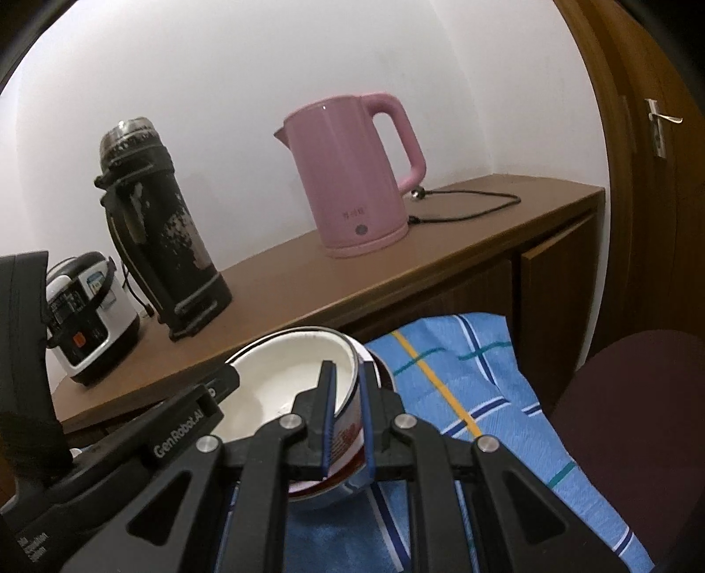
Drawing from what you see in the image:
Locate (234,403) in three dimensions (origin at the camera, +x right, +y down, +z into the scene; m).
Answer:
(-0.077, 0.071, 0.169)

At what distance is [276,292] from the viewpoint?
14.31 inches

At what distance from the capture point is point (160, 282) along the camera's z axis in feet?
0.97

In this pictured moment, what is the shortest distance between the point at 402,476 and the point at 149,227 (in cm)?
37.4

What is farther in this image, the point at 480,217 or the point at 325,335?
the point at 480,217

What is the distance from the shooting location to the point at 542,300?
35.1cm

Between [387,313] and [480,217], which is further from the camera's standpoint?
[480,217]

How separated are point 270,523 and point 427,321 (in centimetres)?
26.8

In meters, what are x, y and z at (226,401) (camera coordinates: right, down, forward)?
(-0.081, 0.068, 0.165)

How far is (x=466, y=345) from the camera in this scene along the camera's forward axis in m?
0.25

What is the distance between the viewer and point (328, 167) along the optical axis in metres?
0.34

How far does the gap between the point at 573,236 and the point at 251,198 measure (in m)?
0.67

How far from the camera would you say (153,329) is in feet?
1.41

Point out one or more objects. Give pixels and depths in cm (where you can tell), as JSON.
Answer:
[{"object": "white enamel bowl", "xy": [282, 378], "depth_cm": 18.9}, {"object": "pink bowl", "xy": [328, 487], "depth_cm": 10.6}, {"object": "blue checked cloth", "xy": [463, 375], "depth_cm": 20.0}, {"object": "dark red seat", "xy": [638, 418]}]

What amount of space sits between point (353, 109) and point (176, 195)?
274 millimetres

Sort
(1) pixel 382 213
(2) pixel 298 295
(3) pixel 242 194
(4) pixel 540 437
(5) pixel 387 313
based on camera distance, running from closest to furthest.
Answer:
(4) pixel 540 437 < (5) pixel 387 313 < (2) pixel 298 295 < (1) pixel 382 213 < (3) pixel 242 194

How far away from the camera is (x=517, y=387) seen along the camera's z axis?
20.7cm

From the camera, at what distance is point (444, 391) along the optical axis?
192 millimetres
